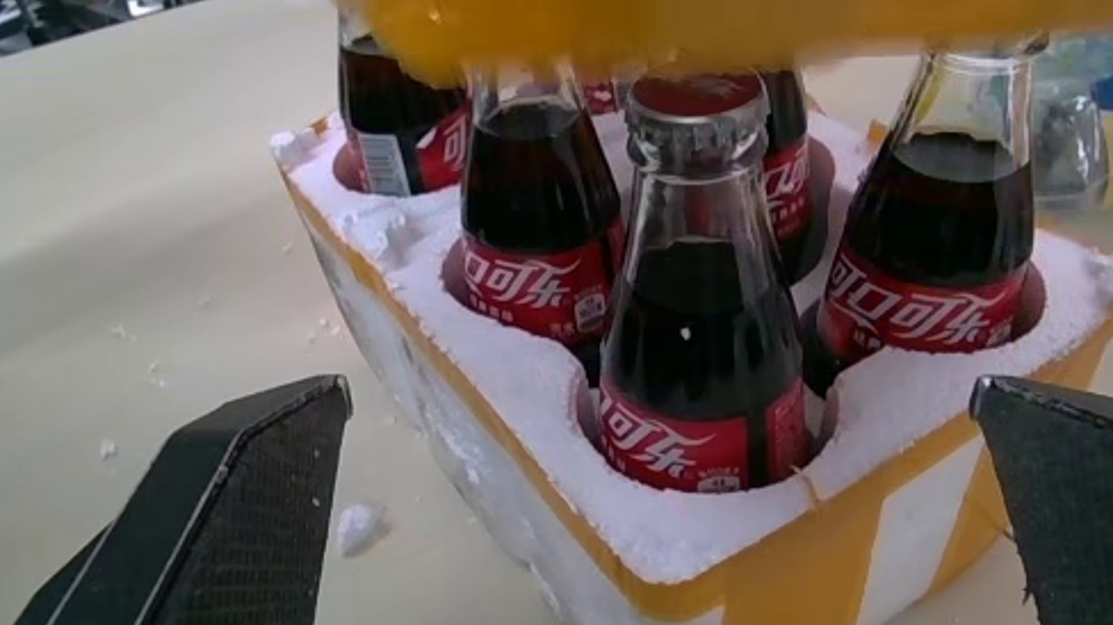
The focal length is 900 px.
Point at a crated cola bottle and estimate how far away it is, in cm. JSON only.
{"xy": [703, 414], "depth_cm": 19.5}
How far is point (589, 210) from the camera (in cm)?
24.7
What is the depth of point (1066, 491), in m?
0.086
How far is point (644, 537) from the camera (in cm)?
19.6
